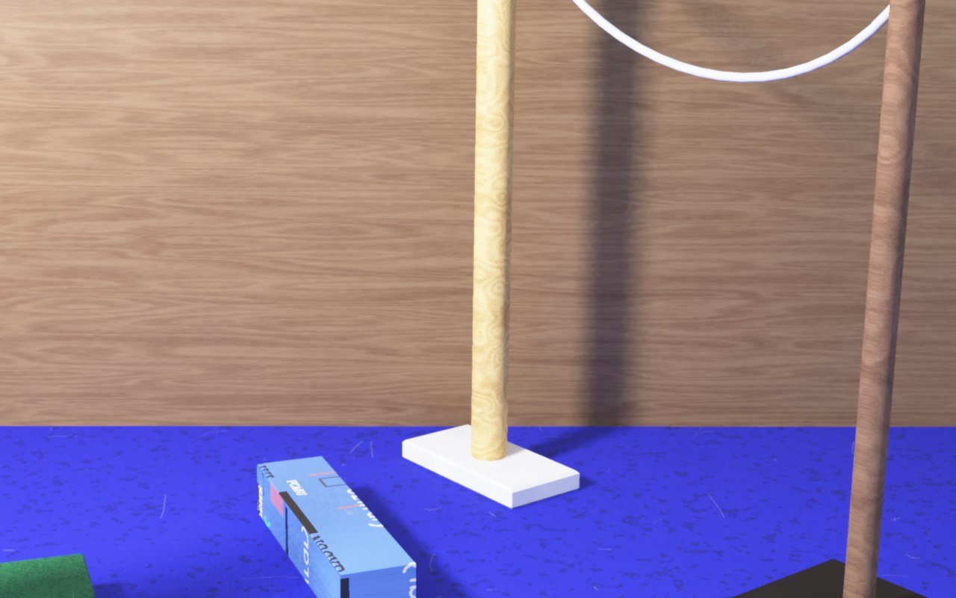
What distance separates pixel x=60, y=187 from the box seen at x=331, y=532, in cm? Answer in JSON. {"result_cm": 39.6}
What distance separates pixel x=121, y=323 from pixel x=580, y=351, in cm? Answer in JSON. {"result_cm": 35.5}
What distance separates pixel x=808, y=508 from pixel x=63, y=65, in cm? Answer in JSON. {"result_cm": 62.3}
What distance separates pixel x=496, y=524 from pixel x=345, y=557, in cm? Answer in JSON. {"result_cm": 16.9}
how far away is the box seen at x=331, y=532 from the camera in this shot
(in cm) Answer in JSON. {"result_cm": 96.7}
camera to pixel x=496, y=524 distance pls
(in cm) Answer in JSON. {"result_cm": 107.6}
Which one is closer to the lens, pixel x=808, y=508 or pixel x=345, y=557, in this image? Answer in JSON. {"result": "pixel x=345, y=557"}
Is the gap between the camera and pixel x=63, y=65 smaller than 50 centimetres? Answer in JSON. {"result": false}
